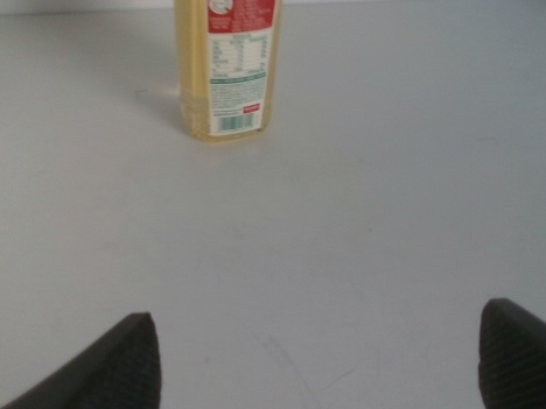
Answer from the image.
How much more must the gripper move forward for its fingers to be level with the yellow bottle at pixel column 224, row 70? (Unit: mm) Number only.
241
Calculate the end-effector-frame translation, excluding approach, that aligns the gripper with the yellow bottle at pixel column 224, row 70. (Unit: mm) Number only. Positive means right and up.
[-55, +35]
